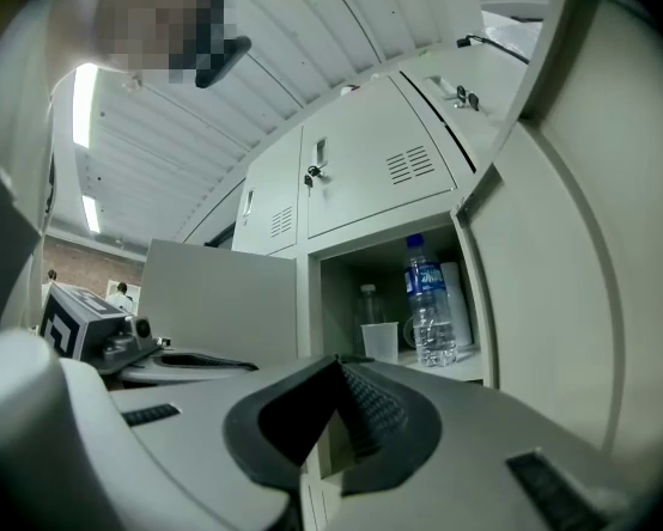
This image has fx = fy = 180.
For the cup at (378, 339) versus point (218, 208), the deeper object is point (218, 208).
When point (486, 335) and point (452, 232) are compared by distance to the camera, the closer is point (486, 335).
Comparing point (199, 348) with point (175, 237), the object at greater depth is point (175, 237).
Comparing point (466, 376) and point (256, 177), the smaller distance from the camera belongs to point (466, 376).
The direct distance between the cup at (378, 339) and point (199, 348) works out to two hundred eighty-four millimetres.
A straight line from point (452, 232) to point (175, 237) would be four thousand one hundred twenty millimetres long.
As the crow flies, point (466, 376) to point (256, 177) is seven hundred twenty-six millimetres.
